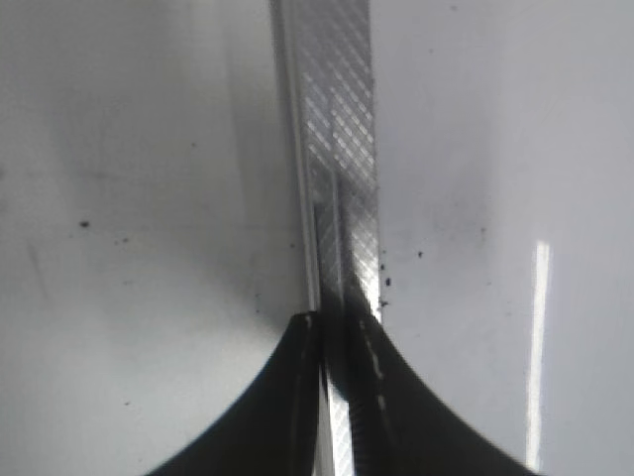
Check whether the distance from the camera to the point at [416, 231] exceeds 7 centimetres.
yes
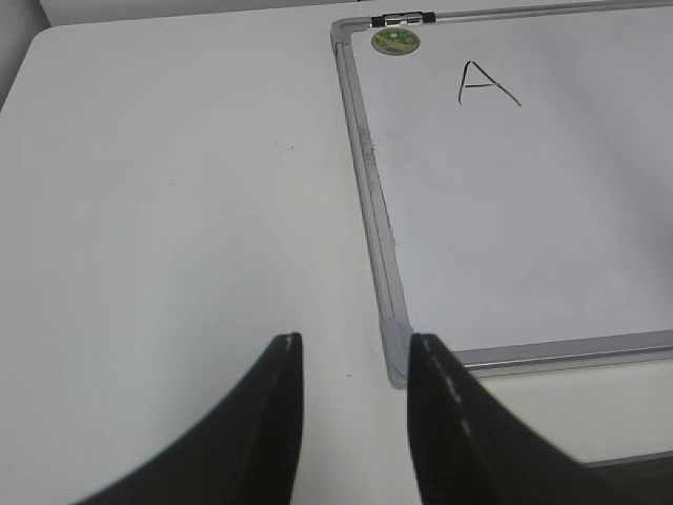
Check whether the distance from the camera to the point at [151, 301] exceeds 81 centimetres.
no
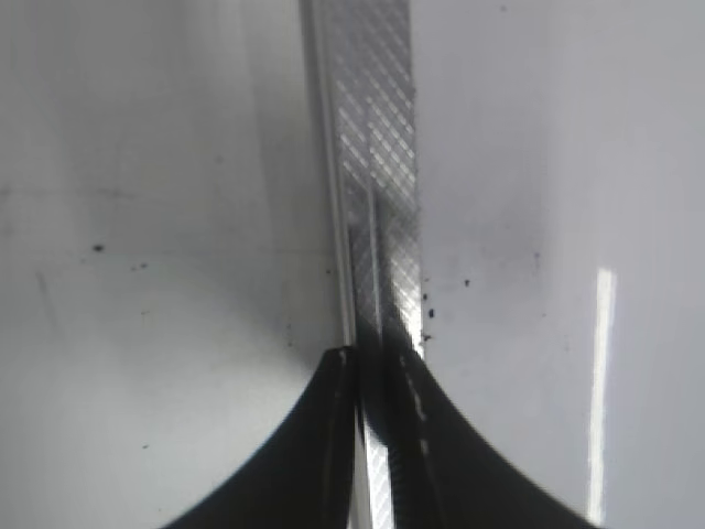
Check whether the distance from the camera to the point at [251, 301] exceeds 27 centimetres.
no
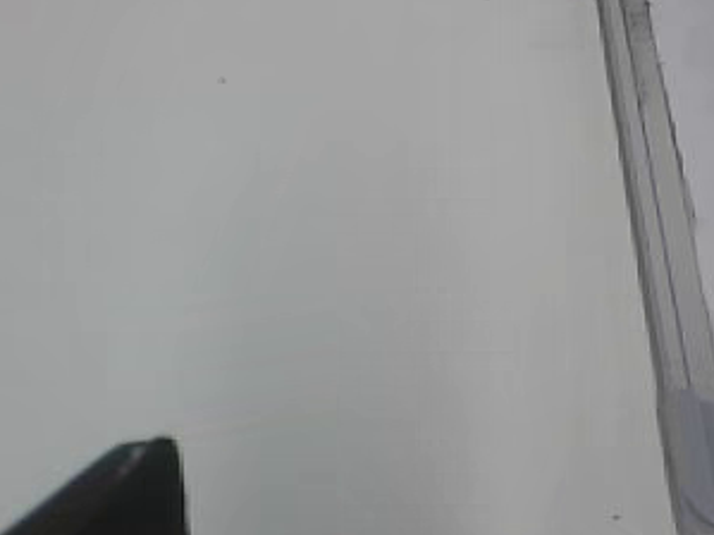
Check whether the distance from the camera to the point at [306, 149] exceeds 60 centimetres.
no
